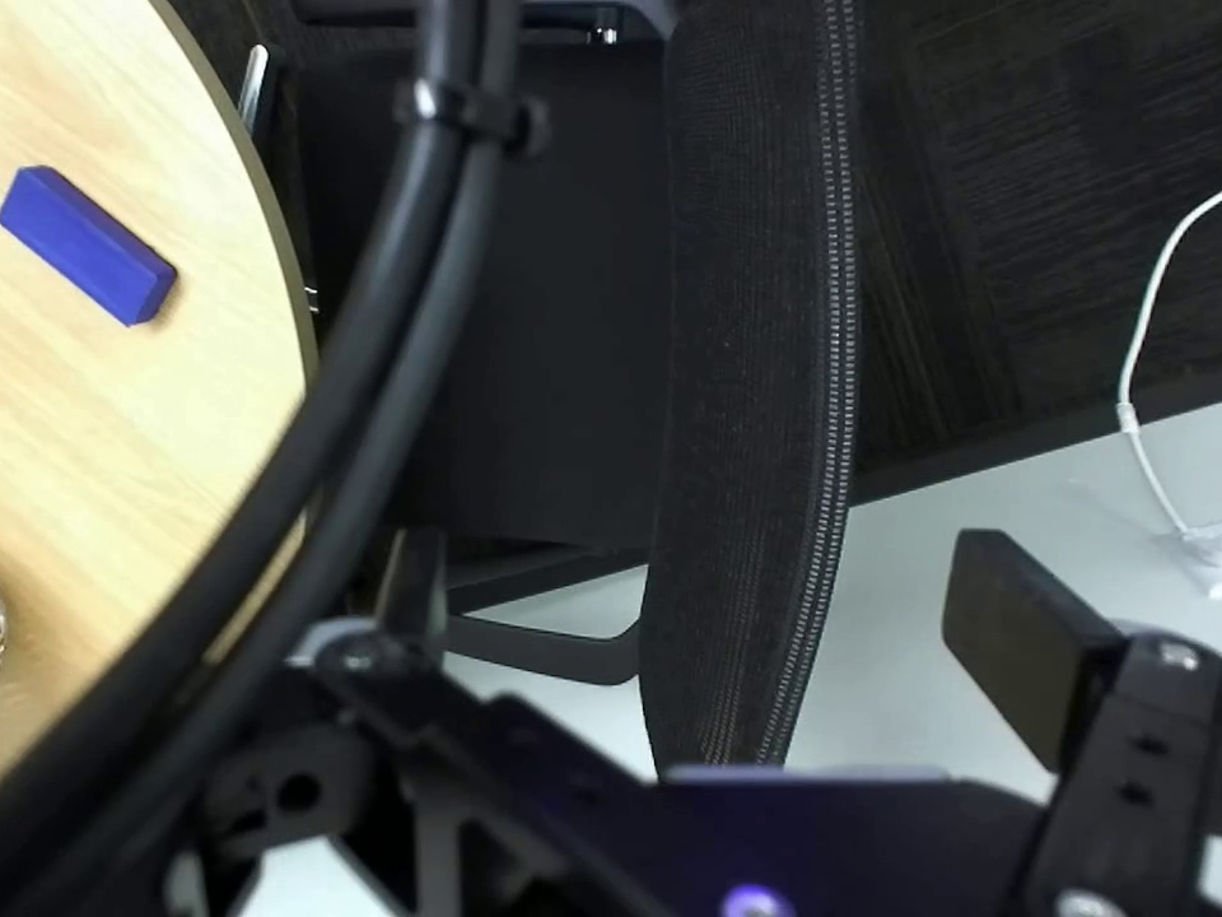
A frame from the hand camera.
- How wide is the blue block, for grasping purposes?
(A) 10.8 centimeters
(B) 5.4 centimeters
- (B)
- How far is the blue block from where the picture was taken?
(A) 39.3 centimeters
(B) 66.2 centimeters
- (B)
